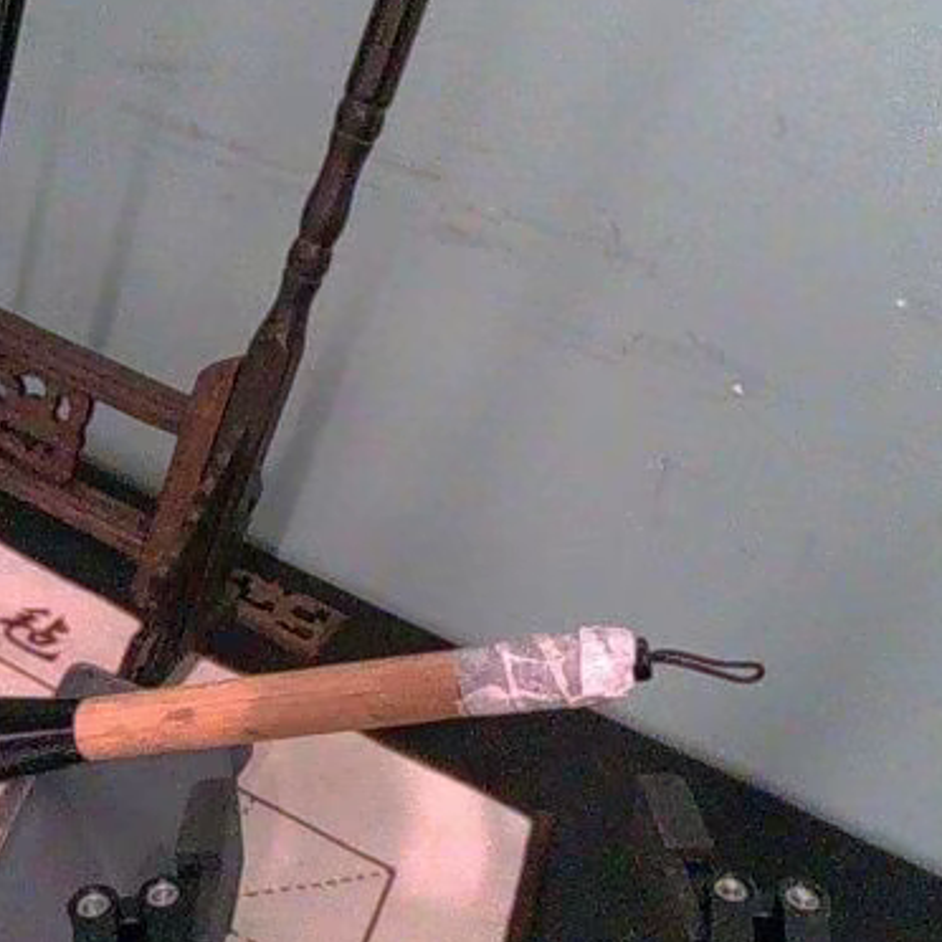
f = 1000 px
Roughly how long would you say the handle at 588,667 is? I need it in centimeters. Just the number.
11.5
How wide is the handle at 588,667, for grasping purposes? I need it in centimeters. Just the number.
1.2
